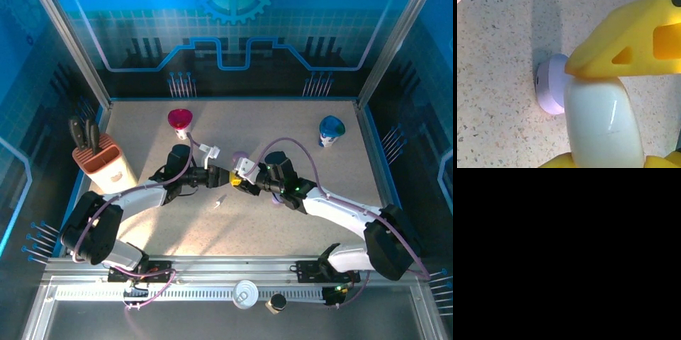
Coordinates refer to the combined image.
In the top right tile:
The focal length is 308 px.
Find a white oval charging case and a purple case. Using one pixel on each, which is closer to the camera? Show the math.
White oval charging case: pixel (603, 147), depth ≈ 7.9 cm
Purple case: pixel (551, 86), depth ≈ 28.3 cm
Compare the depths: 7.9 < 28.3
Closer to the camera: white oval charging case
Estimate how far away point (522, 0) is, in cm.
33.1
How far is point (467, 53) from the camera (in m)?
0.255
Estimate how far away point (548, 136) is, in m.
0.288
